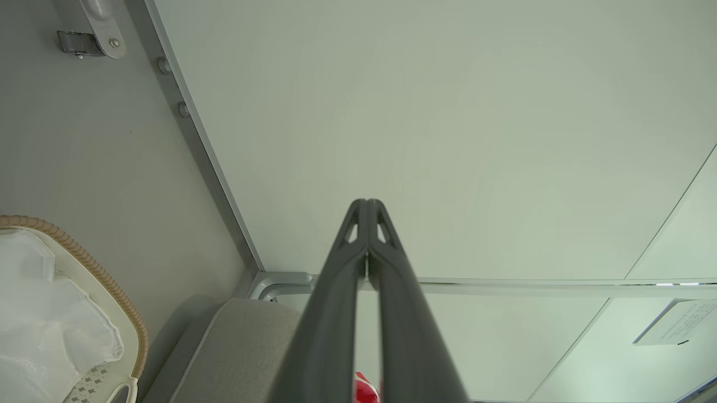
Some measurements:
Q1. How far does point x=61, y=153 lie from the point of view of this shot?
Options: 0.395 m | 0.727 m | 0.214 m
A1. 0.395 m

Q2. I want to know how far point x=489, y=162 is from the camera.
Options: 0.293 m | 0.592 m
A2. 0.592 m

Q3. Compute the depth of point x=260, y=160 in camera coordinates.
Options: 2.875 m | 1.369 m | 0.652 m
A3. 0.652 m

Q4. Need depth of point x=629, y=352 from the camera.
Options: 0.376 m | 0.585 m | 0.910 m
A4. 0.910 m

